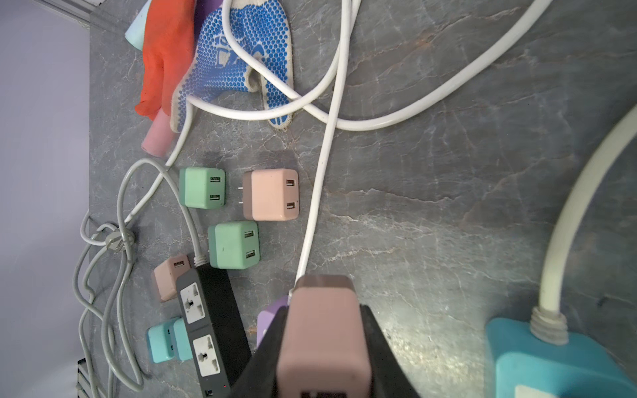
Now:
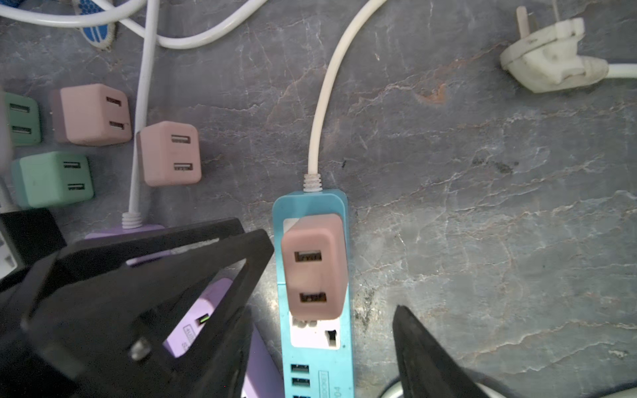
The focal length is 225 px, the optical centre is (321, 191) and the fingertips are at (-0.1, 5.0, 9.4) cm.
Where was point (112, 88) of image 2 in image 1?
[289, 170]
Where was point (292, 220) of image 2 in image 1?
[530, 390]
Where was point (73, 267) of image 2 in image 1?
out of view
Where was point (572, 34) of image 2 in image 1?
out of view
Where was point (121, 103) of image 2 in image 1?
[293, 182]
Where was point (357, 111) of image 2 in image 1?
[634, 226]
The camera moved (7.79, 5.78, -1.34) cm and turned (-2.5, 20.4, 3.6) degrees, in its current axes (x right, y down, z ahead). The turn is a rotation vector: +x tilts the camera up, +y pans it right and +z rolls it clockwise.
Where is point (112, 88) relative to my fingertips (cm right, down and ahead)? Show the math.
Same point in image 1: (289, 170)
Lens distortion: small
Without the rotation = (289, 170) rotated by (2.5, -20.4, -3.6) degrees = (197, 162)
Disparity in x = 197 - 112 = 85 px
Pixels from centre = 197 - 321 = -124 px
Depth = (focal length * move right - pixels from centre * move ahead) / disparity = (225 * 7.79 - (-124) * (-1.34)) / 85 = (1752.75 - 166.16) / 85 = 1586.59 / 85 = 18.7 cm
Right of the camera ≈ -17.5 cm
Down from the camera ≈ -8.0 cm
From the fingertips = (right, down, depth) - fingertips = (-17.5, -8.0, 18.7) - (-0.1, 5.0, 9.4) = (-17.4, -13.0, 9.3) cm
Is that point where the fingertips would close? no
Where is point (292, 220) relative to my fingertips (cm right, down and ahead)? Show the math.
Same point in image 1: (530, 390)
Lens distortion: small
Without the rotation = (530, 390) rotated by (2.5, -20.4, -3.6) degrees = (419, 326)
Disparity in x = 419 - 292 = 127 px
Pixels from centre = 419 - 321 = 98 px
Depth = (focal length * move right - pixels from centre * move ahead) / disparity = (225 * 7.79 - 98 * (-1.34)) / 127 = (1752.75 - (-131.32)) / 127 = 1884.07 / 127 = 14.8 cm
Right of the camera = (x - centre x) * depth / focal length = (292 - 321) * 14.8 / 225 = -1.9 cm
Down from the camera = (y - centre y) * depth / focal length = (220 - 191) * 14.8 / 225 = 1.9 cm
From the fingertips = (right, down, depth) - fingertips = (-1.9, 1.9, 14.8) - (-0.1, 5.0, 9.4) = (-1.8, -3.1, 5.4) cm
Is that point where the fingertips would close? no
